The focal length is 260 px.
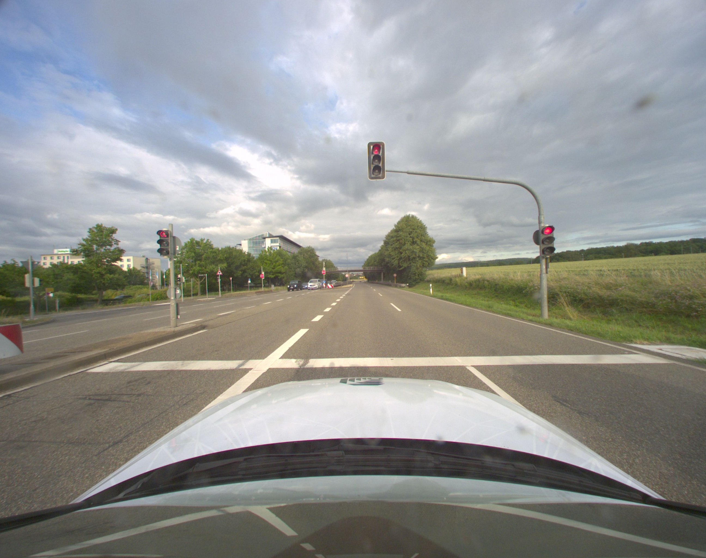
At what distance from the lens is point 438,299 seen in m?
18.8

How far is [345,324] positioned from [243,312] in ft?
22.7

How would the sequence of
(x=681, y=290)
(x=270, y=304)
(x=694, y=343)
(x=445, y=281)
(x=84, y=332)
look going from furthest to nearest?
(x=445, y=281), (x=270, y=304), (x=84, y=332), (x=681, y=290), (x=694, y=343)

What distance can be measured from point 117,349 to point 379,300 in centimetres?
1485

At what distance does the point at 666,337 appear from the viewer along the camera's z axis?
655cm

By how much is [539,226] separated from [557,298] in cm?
550

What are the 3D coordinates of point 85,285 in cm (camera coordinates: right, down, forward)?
(-4268, 131, 4141)

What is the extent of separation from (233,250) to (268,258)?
11447mm

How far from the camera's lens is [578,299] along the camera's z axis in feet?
40.0

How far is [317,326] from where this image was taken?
8773 millimetres

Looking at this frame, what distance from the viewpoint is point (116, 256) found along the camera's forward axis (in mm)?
43325

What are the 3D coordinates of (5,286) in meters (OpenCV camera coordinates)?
(-53.78, 1.42, 40.26)

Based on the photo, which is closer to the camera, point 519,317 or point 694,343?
point 694,343

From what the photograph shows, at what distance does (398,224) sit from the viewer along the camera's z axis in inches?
1961

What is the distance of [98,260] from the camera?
4164 cm

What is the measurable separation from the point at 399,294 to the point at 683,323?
1839cm

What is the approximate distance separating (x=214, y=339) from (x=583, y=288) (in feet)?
49.3

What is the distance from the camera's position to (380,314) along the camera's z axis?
11395 mm

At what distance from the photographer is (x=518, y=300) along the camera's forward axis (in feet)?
52.6

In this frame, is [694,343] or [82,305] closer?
[694,343]

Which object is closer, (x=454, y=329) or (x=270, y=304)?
(x=454, y=329)

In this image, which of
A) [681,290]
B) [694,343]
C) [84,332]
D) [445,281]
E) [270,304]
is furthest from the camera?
[445,281]

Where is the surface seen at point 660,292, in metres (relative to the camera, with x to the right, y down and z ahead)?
(10.74, 0.53, 9.40)
